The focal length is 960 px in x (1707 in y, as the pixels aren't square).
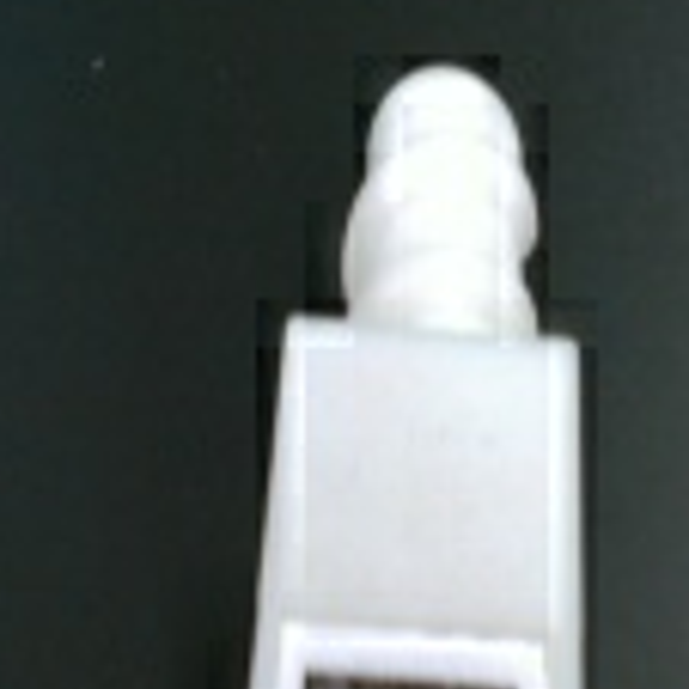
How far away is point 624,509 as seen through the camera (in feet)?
0.404

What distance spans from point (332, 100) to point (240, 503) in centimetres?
4.0

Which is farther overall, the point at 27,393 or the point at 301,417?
the point at 27,393

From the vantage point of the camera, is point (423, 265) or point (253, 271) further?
point (253, 271)

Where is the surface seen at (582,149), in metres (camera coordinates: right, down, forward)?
(0.036, -0.017, 0.142)

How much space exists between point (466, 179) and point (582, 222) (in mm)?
30

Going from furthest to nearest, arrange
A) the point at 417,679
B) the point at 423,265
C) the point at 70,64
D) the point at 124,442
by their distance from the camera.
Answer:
the point at 70,64, the point at 124,442, the point at 423,265, the point at 417,679

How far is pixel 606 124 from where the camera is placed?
143mm

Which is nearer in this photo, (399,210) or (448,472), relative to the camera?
(448,472)

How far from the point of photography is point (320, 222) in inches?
5.60

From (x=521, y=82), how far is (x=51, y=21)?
73 mm

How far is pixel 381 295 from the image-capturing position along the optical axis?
0.111 m

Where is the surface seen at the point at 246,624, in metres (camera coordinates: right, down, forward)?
(-0.012, 0.020, 0.123)

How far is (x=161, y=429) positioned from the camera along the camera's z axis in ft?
0.437

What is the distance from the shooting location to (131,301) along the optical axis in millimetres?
141

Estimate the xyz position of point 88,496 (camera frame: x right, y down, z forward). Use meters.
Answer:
(-0.033, 0.011, 0.131)

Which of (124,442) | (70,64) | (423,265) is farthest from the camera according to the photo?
(70,64)

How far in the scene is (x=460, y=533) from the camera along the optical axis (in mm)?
89

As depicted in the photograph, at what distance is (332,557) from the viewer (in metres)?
0.089

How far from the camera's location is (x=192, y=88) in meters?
0.152
